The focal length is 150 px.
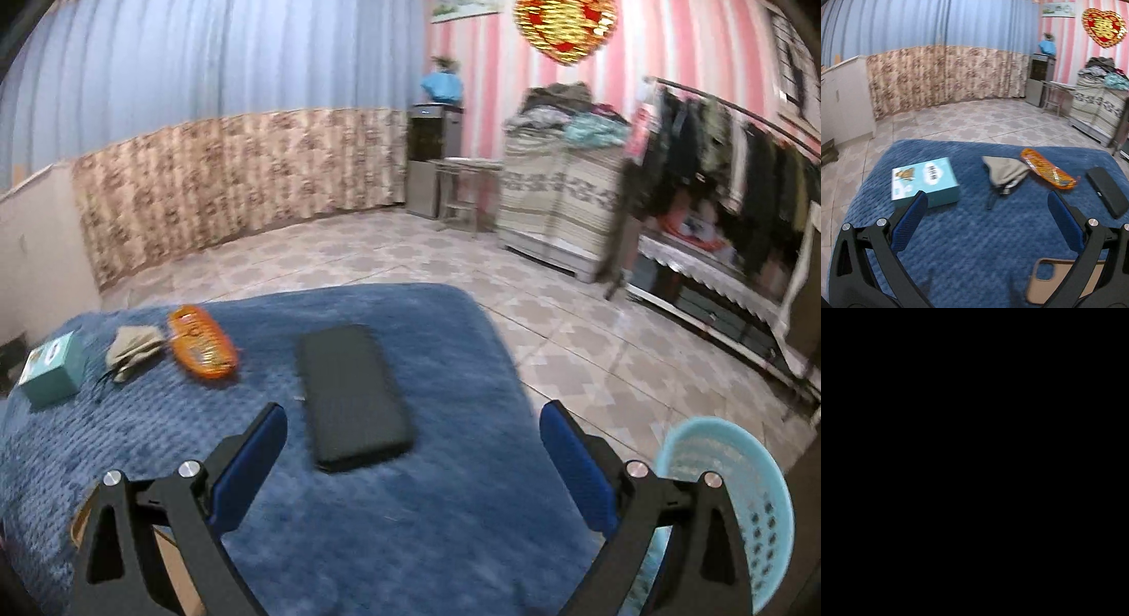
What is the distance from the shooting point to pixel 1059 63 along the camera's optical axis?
2.005m

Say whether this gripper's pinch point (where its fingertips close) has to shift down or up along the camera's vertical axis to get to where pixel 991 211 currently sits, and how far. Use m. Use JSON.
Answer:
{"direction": "down", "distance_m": 0.066}

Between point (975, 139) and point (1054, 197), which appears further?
point (975, 139)

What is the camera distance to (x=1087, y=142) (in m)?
1.498

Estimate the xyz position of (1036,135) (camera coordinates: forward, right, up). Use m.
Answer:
(1.541, 0.696, 0.210)

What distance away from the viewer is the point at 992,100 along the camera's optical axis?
2558mm

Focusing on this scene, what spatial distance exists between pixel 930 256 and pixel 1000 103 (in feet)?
8.257

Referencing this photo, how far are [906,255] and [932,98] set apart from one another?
2.222 metres

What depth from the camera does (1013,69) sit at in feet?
7.722

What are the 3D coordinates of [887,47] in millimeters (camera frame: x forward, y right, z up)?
(1294, -1218, 1399)

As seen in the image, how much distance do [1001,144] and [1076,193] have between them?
22.4cm

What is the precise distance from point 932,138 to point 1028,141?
959mm

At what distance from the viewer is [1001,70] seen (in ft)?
7.567

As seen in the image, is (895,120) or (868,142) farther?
(895,120)

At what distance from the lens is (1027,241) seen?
7.37 inches

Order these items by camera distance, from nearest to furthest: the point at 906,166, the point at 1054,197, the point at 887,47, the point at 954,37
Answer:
the point at 1054,197 < the point at 906,166 < the point at 887,47 < the point at 954,37

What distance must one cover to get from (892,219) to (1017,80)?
9.790ft

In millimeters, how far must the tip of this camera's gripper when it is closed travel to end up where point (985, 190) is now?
142

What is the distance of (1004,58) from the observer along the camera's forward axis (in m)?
2.163

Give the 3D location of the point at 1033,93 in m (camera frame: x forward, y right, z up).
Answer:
(2.459, 1.110, 1.156)

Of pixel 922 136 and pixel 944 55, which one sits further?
pixel 944 55

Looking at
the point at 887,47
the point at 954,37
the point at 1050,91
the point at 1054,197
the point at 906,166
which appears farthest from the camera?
the point at 1050,91

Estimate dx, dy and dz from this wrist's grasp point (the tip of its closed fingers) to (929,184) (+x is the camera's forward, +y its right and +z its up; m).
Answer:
(0.087, -0.082, -0.015)

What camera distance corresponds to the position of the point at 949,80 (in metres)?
2.061

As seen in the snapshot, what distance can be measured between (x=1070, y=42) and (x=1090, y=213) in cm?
290.2

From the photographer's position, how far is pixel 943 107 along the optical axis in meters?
2.150

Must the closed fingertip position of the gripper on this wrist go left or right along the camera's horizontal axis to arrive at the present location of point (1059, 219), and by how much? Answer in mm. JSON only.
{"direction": "right", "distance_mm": 45}
